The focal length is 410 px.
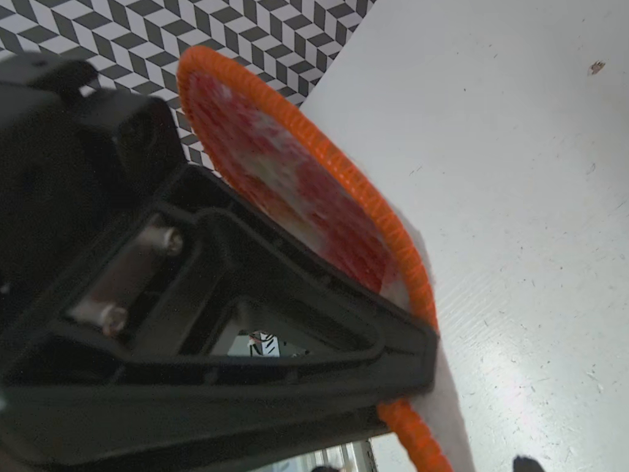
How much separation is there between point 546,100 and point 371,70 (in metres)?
0.244

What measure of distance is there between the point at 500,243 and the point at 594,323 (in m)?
0.089

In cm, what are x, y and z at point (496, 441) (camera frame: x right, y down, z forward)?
(12.8, 13.6, 27.0)

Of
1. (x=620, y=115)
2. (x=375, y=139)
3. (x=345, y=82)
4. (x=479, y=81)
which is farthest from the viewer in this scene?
(x=345, y=82)

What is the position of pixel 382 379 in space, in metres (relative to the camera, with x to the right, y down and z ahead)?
(0.017, 0.032, 0.097)

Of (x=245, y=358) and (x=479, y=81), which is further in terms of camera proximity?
(x=479, y=81)

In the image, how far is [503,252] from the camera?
30.1 centimetres

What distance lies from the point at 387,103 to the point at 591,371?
1.078ft

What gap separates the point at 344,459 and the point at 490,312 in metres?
0.190

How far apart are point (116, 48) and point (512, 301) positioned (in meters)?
0.537

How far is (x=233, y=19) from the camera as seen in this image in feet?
1.816

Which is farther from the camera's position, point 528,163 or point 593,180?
point 528,163

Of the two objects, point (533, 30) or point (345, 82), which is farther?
point (345, 82)

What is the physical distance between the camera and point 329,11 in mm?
565

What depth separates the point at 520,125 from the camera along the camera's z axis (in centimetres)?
31.6

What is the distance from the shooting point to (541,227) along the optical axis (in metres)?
0.281

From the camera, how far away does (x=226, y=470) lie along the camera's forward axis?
109 mm

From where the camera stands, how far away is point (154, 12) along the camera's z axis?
0.537 meters

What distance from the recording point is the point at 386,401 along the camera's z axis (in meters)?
0.100

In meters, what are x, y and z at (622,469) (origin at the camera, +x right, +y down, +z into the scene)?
(0.178, 0.127, 0.207)

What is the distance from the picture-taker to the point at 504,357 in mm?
279

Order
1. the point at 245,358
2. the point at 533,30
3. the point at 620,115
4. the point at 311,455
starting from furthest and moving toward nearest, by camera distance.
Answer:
the point at 311,455 → the point at 533,30 → the point at 620,115 → the point at 245,358

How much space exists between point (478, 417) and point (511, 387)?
3.4cm
